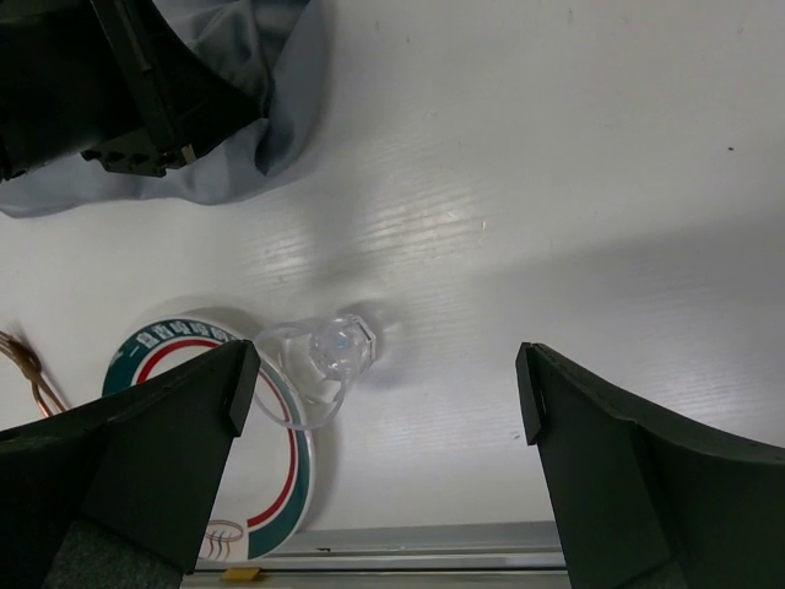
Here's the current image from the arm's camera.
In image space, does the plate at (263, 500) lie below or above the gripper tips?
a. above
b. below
b

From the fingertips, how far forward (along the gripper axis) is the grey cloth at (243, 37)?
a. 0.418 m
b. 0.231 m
b

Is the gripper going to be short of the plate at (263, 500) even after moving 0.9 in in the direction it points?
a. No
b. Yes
b

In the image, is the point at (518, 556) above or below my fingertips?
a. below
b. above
a

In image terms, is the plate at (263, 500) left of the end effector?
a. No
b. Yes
b

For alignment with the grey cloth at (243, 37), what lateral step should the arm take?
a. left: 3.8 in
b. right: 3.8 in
a

